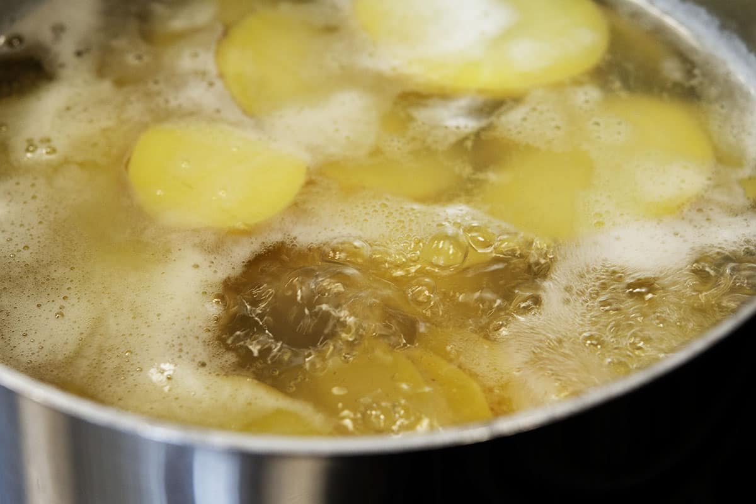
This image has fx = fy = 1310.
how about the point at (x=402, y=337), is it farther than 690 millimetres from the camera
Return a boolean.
false
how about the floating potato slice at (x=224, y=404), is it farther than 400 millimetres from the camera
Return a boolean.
false
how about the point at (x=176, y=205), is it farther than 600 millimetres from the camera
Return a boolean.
false
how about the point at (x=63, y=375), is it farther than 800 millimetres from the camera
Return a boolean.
false
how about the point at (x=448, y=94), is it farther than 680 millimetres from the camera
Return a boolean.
false
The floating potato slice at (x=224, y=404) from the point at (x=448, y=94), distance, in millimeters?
It comes to 142 millimetres.
